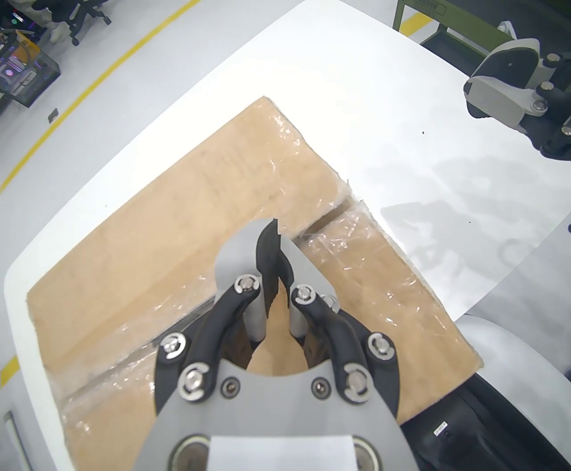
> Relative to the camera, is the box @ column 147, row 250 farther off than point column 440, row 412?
No
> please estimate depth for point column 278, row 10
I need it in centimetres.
Depth: 133.2 centimetres.
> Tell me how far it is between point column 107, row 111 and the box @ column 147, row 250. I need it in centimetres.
I get 193.5 centimetres.
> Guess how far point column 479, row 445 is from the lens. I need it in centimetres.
Estimated at 43.8 centimetres.
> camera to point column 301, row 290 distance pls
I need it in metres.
Somewhere near 0.086 metres.
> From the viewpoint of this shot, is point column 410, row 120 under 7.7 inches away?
No
